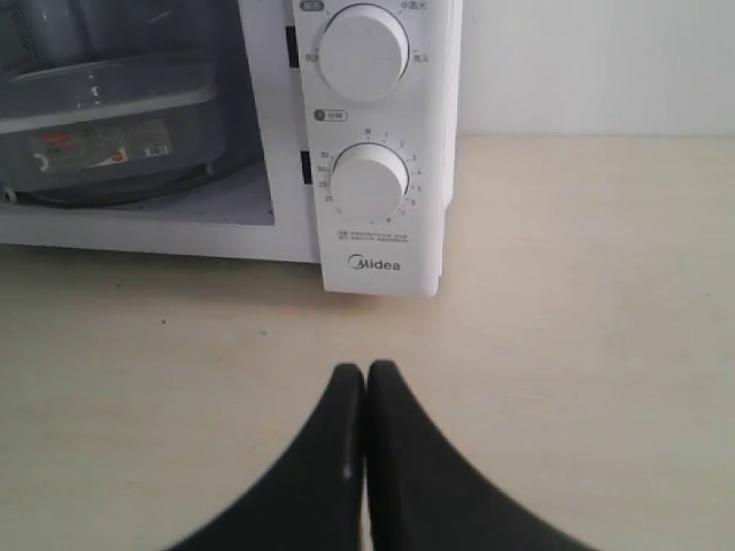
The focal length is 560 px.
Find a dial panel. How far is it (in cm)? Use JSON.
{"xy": [374, 172], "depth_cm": 32.4}
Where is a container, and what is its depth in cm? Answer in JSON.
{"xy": [109, 121], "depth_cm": 43.1}
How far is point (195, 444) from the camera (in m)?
0.323
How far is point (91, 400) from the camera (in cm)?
35.5
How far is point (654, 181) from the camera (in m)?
0.552
